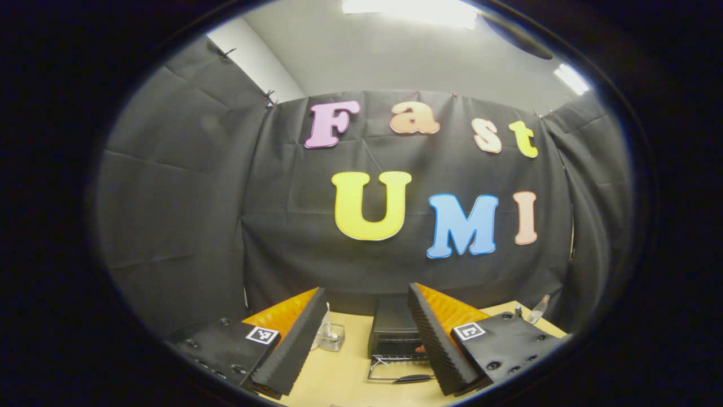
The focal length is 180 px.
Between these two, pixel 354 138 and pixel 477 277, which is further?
pixel 354 138

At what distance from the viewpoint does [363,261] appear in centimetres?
75.7

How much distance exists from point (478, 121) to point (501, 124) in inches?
7.81

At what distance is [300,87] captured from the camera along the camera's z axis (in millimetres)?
2133

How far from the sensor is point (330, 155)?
2.864 ft

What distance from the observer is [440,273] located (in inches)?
28.08

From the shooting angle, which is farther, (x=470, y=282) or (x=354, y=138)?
(x=354, y=138)

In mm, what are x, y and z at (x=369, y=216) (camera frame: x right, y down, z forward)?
(31, 47, 806)

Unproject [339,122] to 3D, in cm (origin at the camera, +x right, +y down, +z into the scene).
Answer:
(-12.6, -53.4, 90.8)

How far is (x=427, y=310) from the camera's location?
0.098m

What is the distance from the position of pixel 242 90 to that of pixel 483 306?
1993mm

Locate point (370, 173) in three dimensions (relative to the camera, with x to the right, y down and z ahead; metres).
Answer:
(0.041, -0.177, 0.836)

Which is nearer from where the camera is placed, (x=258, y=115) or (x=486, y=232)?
(x=486, y=232)

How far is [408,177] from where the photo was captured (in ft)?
2.657

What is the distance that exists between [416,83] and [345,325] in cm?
288.0

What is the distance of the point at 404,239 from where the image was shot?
0.758 m

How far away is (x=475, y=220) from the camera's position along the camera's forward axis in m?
0.732

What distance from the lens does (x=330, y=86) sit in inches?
83.38

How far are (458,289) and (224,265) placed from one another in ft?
3.621

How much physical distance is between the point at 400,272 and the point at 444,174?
0.552 m

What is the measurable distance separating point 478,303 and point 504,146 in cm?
100.7
